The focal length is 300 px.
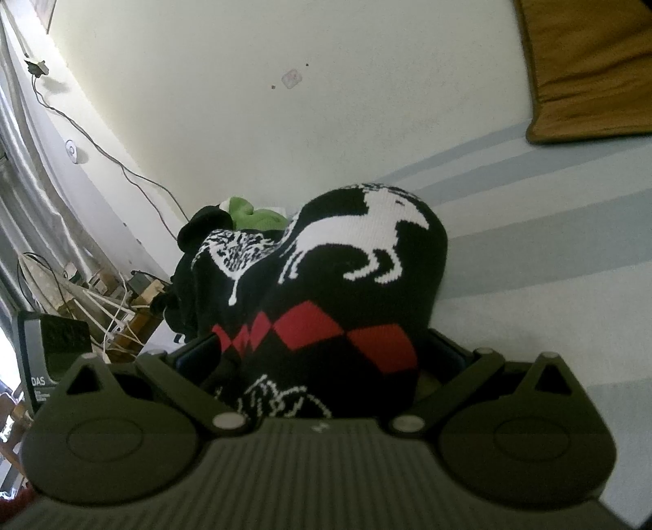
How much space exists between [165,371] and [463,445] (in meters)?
0.078

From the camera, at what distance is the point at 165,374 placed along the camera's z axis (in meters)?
0.072

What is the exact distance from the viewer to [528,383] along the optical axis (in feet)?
0.209

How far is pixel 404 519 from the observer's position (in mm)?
35

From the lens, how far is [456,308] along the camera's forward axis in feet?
0.502

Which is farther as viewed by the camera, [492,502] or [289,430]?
[289,430]

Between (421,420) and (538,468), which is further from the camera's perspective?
(421,420)

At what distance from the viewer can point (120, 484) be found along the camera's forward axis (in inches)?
1.36

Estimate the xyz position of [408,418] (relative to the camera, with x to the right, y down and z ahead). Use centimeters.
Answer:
(1.8, 3.2, 6.1)

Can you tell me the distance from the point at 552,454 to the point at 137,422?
0.090 m

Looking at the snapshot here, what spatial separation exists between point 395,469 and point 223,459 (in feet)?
0.104

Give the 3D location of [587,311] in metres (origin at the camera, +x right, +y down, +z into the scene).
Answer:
(0.111, 0.016, 0.093)

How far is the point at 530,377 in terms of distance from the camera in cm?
6.6

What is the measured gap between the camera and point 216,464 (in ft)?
0.148

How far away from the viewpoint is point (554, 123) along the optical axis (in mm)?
226

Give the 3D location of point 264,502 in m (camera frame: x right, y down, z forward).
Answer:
(-0.011, 0.037, 0.038)

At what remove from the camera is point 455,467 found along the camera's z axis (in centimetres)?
4.4

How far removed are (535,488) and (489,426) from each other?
20 mm

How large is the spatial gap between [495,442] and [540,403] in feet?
0.064

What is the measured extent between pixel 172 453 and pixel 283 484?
23mm
